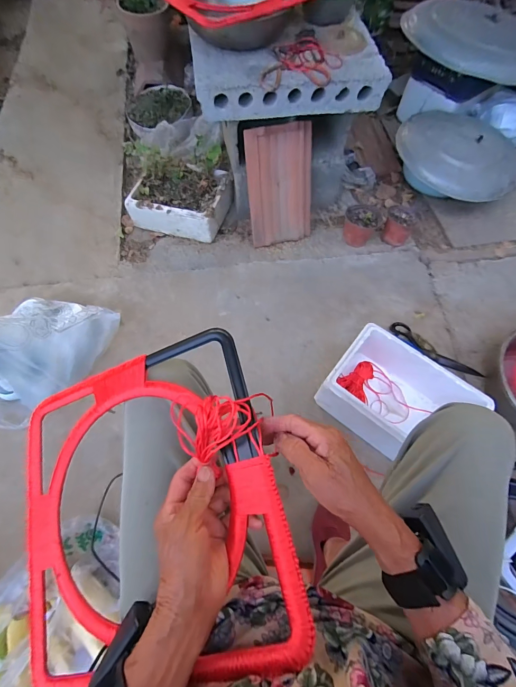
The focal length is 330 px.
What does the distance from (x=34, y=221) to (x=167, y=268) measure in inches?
20.51

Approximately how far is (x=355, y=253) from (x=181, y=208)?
0.615 metres

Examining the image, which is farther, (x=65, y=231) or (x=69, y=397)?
(x=65, y=231)

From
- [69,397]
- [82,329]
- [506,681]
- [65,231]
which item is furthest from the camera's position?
[65,231]

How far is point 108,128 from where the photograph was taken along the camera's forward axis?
1.354 meters

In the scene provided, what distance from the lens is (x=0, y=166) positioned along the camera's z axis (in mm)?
1277

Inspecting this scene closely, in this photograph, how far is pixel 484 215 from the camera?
4.361 ft

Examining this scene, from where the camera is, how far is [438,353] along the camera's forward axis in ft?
3.298

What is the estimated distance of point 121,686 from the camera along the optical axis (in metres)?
0.243

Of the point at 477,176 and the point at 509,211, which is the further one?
the point at 509,211

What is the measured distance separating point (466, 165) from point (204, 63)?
95.5cm

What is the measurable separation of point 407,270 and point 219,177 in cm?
72.2

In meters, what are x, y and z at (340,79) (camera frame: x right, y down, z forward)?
(0.206, -0.659, 0.819)

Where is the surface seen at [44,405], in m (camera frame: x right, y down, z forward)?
(-0.302, 0.088, 0.460)

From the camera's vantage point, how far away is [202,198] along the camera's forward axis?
3.617ft

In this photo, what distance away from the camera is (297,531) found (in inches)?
29.06

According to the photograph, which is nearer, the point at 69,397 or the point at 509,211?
the point at 69,397

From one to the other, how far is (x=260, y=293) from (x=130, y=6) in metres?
1.385

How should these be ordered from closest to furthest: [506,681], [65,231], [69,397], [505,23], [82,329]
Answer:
[506,681] < [69,397] < [82,329] < [65,231] < [505,23]

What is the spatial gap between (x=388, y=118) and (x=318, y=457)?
173.2 cm

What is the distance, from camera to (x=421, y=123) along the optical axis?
4.187ft

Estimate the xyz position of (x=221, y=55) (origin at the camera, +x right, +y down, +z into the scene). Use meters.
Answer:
(-0.094, -0.750, 0.854)

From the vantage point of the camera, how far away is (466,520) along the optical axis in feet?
1.263
